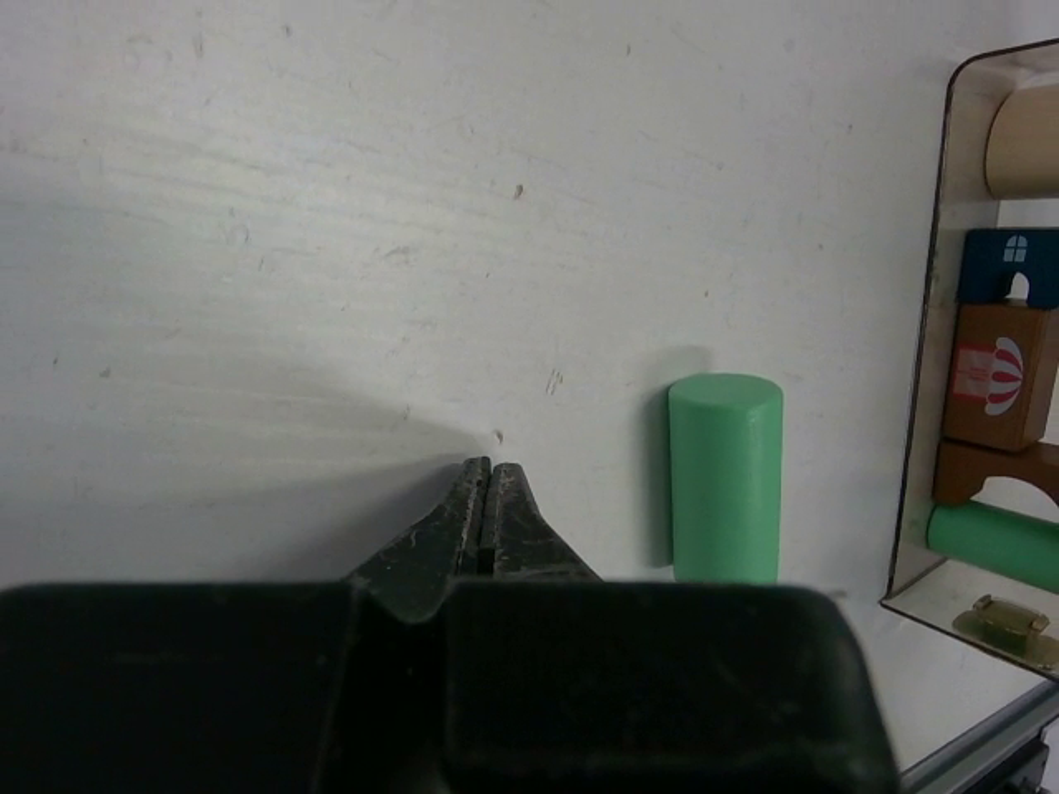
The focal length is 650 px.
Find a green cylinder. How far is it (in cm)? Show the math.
Location: (725, 417)
Endpoints: (670, 478), (780, 478)
Size in pixels = 780 - 670 = 110 px
Real size ≈ 2.9 cm
Depth = focal length · real size / size in pixels = 650 · 2.9 / 110 = 17.1 cm
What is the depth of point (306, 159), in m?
0.117
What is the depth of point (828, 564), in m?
0.259
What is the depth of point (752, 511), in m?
0.174
